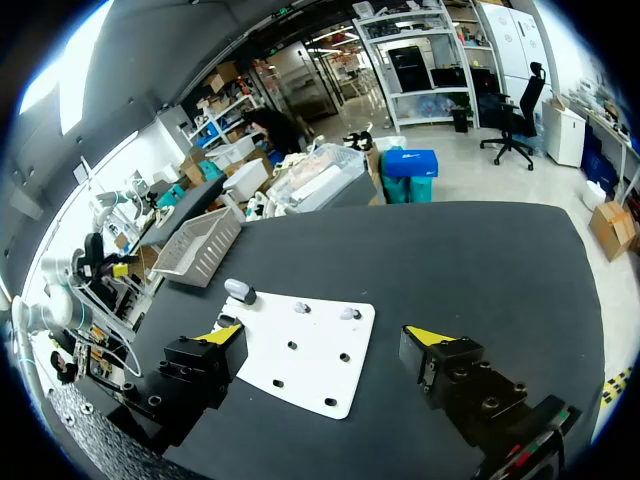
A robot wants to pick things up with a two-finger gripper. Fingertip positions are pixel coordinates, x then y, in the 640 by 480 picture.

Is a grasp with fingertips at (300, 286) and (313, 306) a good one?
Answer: No

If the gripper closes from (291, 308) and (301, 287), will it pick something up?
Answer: No

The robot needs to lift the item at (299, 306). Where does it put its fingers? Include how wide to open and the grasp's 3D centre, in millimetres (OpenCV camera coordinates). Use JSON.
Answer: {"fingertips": [[299, 321], [308, 300]], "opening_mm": 36, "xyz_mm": [-31, 89, 307]}

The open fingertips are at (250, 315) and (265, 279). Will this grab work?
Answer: No

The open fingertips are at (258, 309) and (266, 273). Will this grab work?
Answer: No

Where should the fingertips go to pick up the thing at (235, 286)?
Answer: [[238, 306], [247, 283]]

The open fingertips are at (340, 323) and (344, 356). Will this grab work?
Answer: No

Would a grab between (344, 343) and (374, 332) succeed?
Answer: No

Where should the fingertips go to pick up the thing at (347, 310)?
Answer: [[338, 324], [365, 312]]

